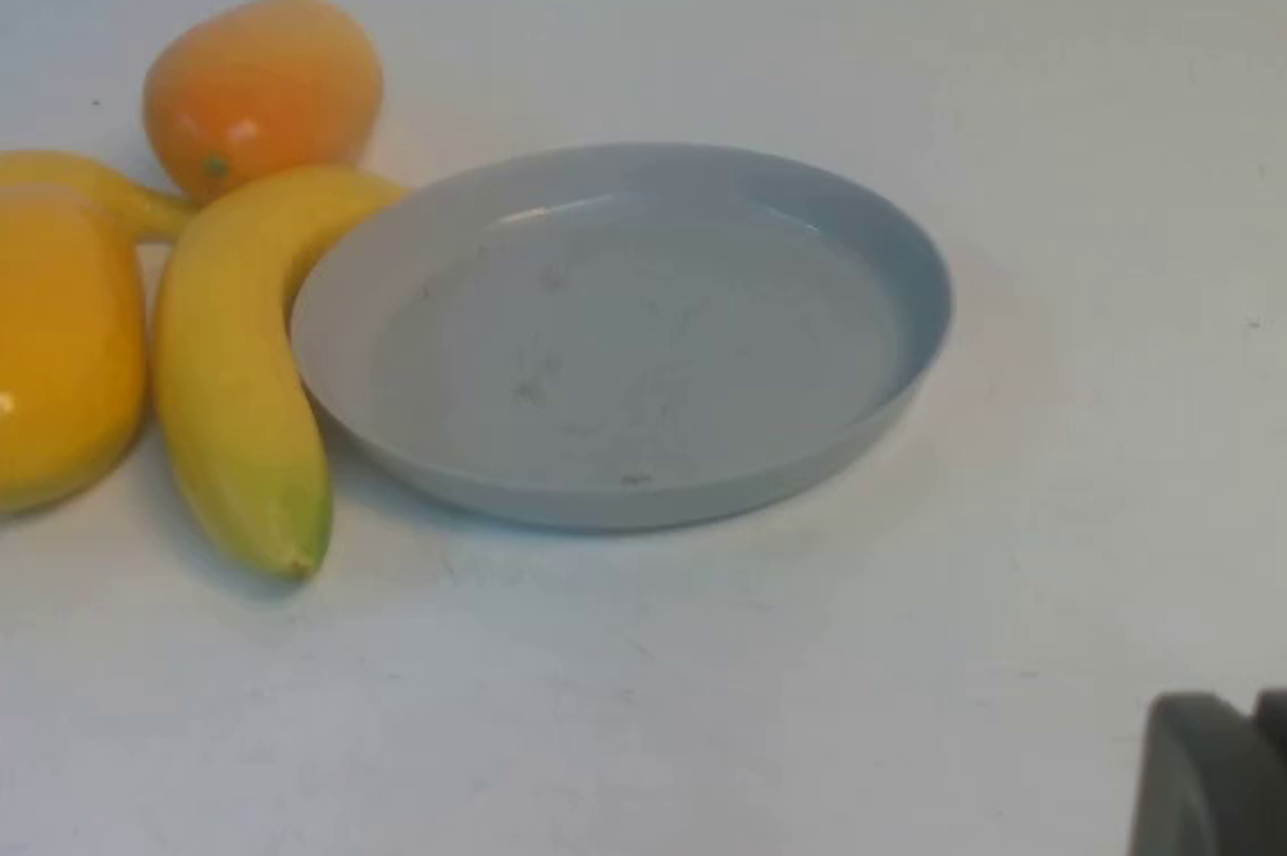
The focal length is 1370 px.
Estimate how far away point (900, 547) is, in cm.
31.6
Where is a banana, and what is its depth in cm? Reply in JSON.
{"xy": [226, 376], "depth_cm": 31.7}
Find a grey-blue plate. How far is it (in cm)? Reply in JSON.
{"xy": [898, 344], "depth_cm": 36.3}
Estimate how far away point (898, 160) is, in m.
0.46
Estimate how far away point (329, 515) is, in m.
0.31
